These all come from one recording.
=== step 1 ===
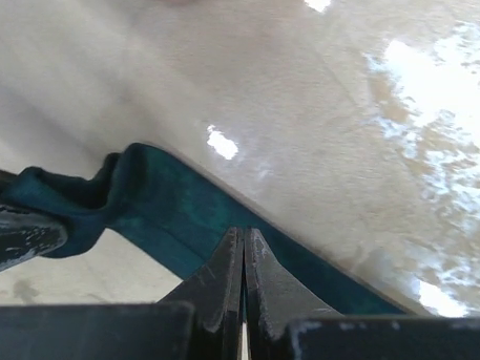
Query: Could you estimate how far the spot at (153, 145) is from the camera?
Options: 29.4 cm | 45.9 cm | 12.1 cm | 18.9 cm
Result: 18.9 cm
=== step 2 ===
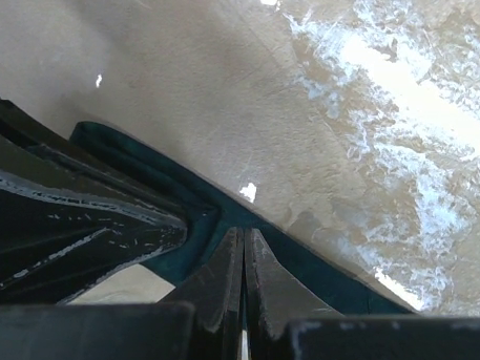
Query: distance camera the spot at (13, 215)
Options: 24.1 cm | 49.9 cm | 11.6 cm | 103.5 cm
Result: 11.6 cm
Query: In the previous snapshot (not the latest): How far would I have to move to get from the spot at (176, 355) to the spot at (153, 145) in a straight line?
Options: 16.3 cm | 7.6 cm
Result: 16.3 cm
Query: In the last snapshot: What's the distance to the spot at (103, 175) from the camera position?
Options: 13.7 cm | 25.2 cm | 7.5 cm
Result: 13.7 cm
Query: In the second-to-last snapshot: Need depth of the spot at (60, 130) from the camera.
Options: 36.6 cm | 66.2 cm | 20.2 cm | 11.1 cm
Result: 20.2 cm
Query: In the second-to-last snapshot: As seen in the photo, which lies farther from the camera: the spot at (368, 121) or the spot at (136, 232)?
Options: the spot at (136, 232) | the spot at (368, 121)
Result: the spot at (136, 232)
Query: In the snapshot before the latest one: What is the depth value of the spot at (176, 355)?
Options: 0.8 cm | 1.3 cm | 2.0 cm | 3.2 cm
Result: 3.2 cm
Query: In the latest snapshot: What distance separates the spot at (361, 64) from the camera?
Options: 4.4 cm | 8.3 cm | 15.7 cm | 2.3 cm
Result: 15.7 cm
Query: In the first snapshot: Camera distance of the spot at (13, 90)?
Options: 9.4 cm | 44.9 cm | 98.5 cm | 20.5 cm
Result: 20.5 cm
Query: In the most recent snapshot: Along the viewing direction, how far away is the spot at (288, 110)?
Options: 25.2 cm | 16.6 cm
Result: 16.6 cm
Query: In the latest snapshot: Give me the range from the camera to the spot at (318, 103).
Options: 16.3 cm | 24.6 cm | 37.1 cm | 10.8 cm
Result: 16.3 cm
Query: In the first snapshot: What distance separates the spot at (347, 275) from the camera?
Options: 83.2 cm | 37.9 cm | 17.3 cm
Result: 17.3 cm
